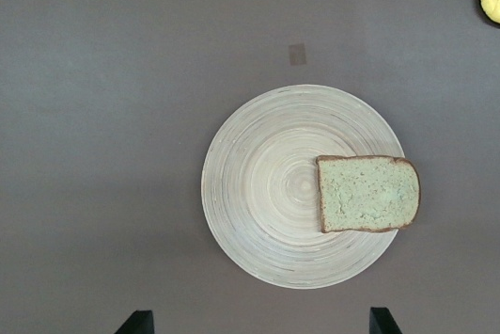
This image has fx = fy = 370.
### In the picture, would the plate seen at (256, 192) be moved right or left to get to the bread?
right

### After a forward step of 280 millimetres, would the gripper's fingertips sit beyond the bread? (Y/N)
N

